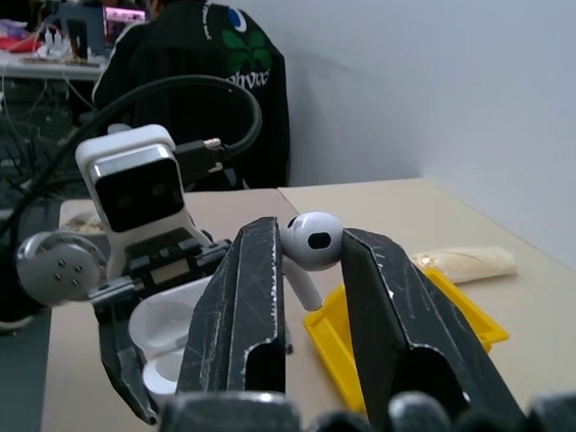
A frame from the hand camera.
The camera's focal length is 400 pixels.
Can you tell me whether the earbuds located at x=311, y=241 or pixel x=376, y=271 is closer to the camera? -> pixel x=376, y=271
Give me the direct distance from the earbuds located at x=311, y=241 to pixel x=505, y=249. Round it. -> approx. 0.71 m
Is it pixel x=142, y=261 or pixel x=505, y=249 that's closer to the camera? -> pixel x=142, y=261
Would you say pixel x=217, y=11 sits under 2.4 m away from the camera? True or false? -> true
